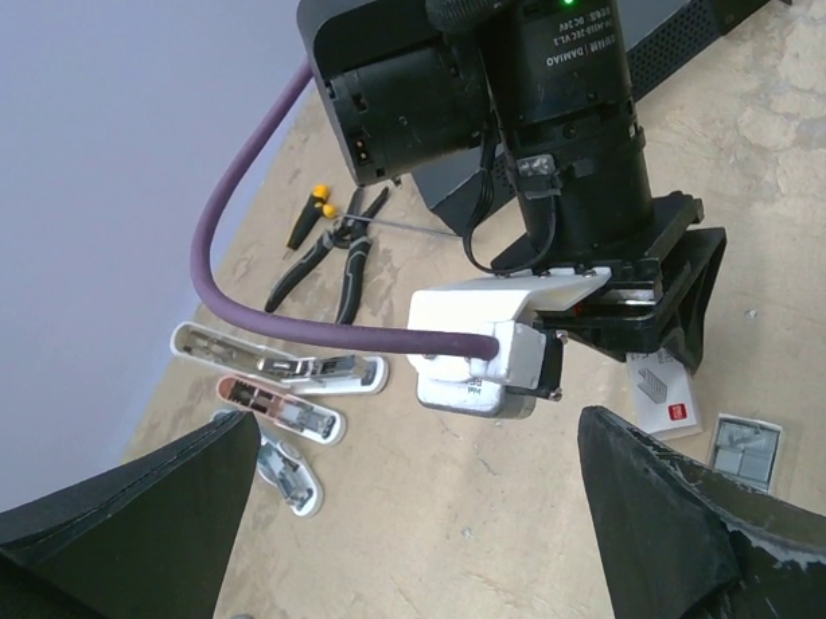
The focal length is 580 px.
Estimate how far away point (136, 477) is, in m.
0.10
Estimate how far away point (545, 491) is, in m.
0.34
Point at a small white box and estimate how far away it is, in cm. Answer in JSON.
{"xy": [667, 415], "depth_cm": 31.9}
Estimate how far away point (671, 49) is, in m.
0.41
